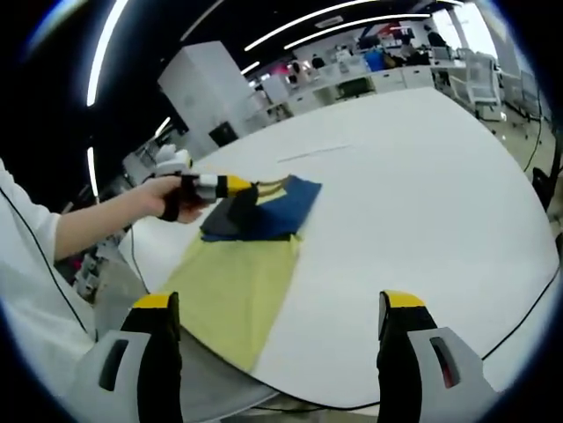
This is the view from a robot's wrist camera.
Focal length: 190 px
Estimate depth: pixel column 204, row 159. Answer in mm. It's roughly 1583 millimetres from the lens.
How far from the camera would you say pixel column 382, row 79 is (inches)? Approximately 58.8 inches.
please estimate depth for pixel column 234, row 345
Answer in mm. The camera is 226 millimetres from pixel column 234, row 345.
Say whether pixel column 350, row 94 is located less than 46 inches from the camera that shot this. No
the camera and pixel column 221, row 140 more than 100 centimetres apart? Yes
